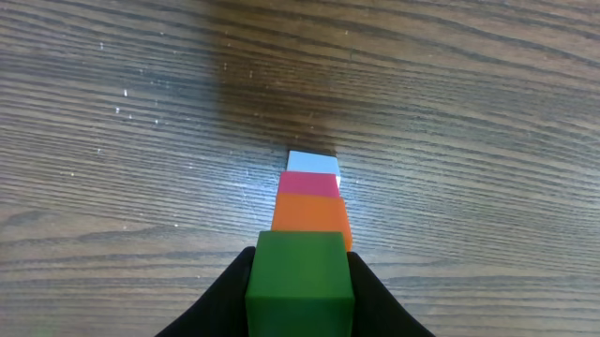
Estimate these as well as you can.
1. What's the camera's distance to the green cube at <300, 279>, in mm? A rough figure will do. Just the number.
78
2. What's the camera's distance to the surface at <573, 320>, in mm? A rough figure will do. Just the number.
209
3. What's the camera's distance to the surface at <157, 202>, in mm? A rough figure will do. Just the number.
180
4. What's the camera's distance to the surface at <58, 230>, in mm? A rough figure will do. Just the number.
190
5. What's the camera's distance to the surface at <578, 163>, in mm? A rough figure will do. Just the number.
164
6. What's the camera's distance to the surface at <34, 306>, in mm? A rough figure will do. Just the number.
217
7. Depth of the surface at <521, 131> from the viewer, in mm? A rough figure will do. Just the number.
158
